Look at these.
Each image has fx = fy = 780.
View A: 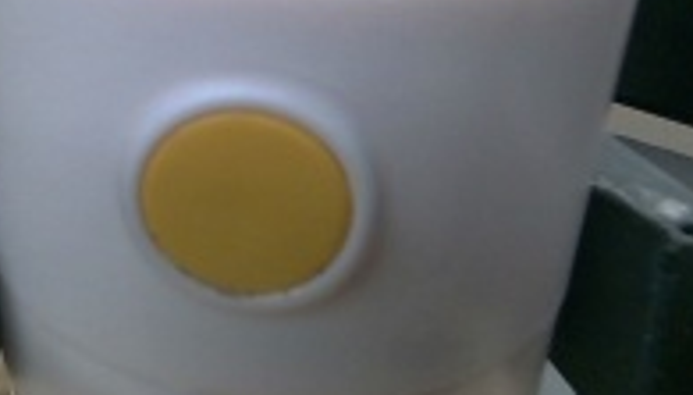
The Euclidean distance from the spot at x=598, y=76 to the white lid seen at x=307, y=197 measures 2.7 cm.
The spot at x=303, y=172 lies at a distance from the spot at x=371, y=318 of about 1.5 cm.
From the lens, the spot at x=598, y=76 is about 6.7 cm away.
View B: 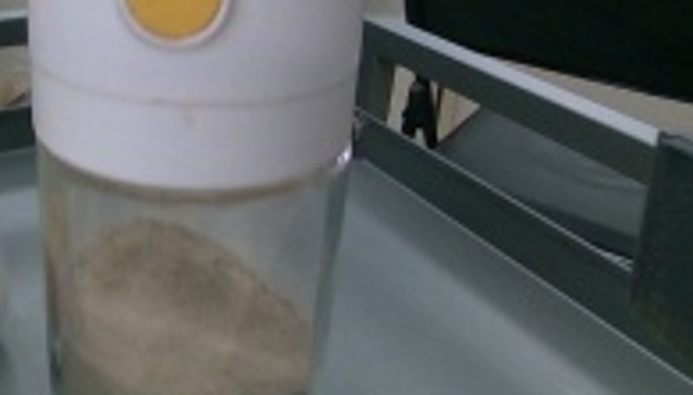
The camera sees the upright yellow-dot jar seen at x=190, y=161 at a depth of 14.1 cm.
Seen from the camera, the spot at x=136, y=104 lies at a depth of 13.6 cm.
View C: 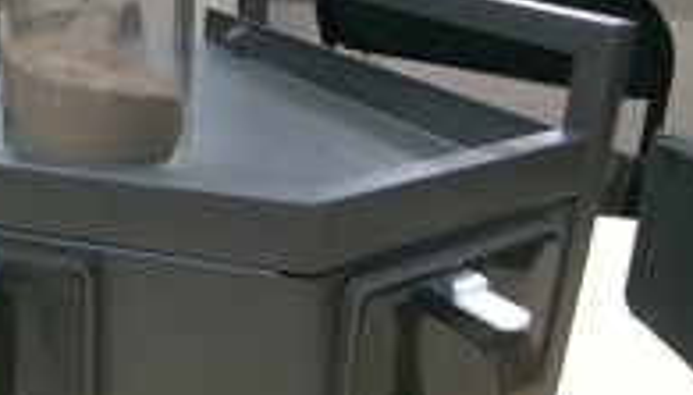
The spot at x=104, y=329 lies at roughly 19.4 cm from the camera.
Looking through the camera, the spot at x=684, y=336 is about 10.2 cm away.
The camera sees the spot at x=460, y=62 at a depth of 109.8 cm.
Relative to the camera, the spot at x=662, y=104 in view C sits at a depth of 94.5 cm.
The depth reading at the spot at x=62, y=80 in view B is 14.1 cm.
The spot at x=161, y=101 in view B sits 13.6 cm from the camera.
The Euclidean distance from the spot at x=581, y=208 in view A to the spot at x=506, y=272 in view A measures 1.3 cm.
